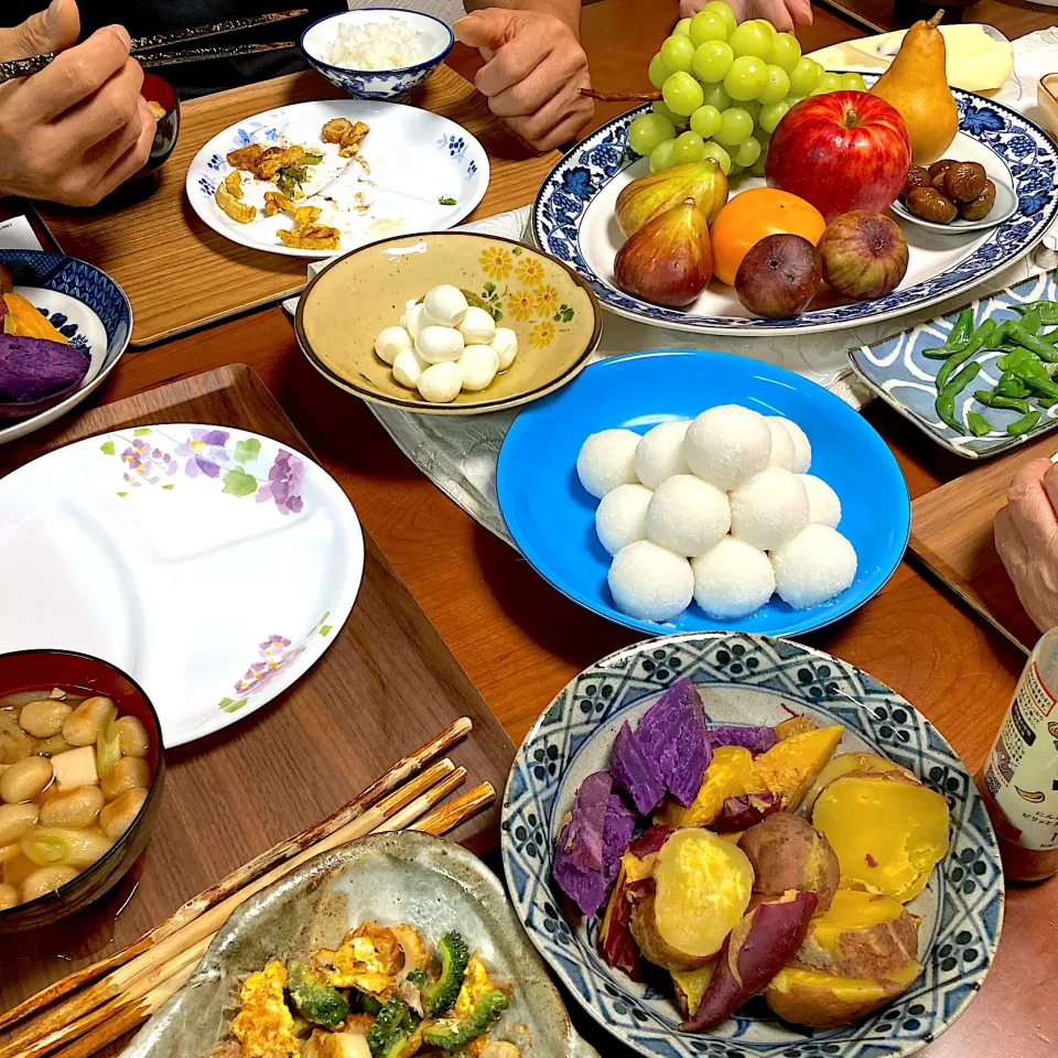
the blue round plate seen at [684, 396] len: 24.4 cm
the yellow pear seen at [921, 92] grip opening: 5.7 cm
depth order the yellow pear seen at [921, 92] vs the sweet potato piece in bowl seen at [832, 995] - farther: The yellow pear
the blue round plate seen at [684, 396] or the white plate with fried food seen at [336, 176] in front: The blue round plate
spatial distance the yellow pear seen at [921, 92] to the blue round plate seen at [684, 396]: 32.8 cm
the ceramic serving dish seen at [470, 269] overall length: 19.4 cm
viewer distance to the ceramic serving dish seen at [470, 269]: 92.5 cm
